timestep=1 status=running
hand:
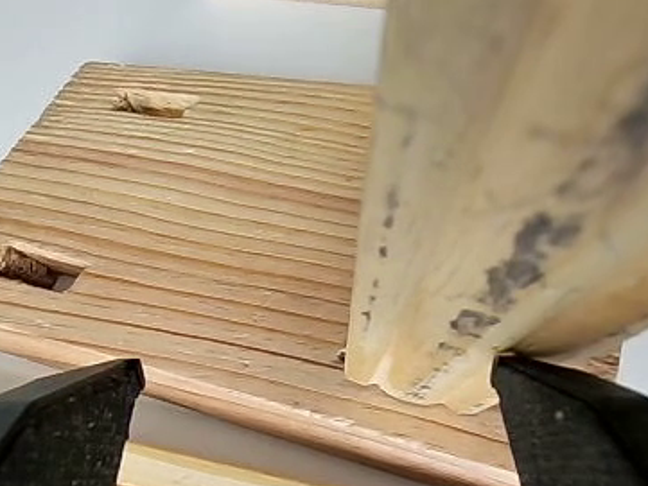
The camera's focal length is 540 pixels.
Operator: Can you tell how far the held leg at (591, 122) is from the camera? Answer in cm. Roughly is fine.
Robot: 7 cm
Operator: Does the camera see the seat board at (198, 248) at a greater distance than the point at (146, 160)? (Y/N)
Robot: N
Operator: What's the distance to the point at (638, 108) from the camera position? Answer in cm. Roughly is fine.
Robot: 7 cm
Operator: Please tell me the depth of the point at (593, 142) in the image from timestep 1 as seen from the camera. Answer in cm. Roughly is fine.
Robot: 7 cm
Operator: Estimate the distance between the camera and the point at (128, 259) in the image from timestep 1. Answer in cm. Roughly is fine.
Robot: 18 cm
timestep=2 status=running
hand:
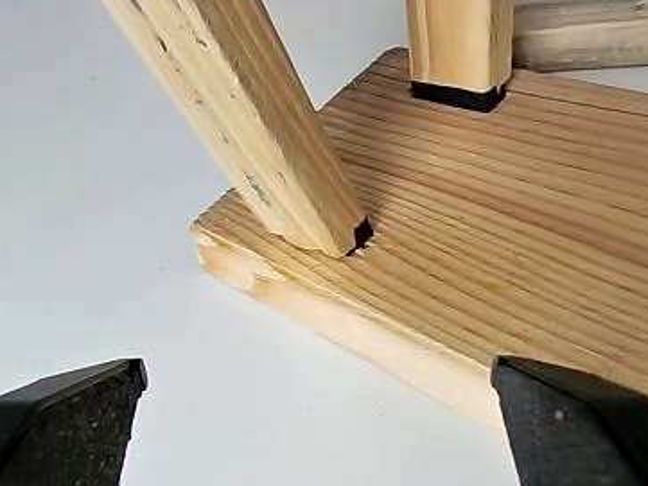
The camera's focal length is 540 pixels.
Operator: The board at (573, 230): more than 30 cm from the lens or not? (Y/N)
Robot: N
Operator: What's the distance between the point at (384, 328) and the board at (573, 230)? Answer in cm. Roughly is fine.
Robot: 7 cm
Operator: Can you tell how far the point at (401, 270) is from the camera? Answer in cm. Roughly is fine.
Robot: 18 cm
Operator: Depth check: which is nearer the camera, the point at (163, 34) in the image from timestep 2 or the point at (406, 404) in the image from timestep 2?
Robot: the point at (163, 34) in the image from timestep 2
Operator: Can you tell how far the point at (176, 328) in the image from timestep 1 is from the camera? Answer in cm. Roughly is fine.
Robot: 16 cm
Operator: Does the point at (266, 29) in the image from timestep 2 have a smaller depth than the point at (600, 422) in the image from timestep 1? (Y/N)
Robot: N
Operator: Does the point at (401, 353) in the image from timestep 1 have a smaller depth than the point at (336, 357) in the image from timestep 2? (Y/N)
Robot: Y
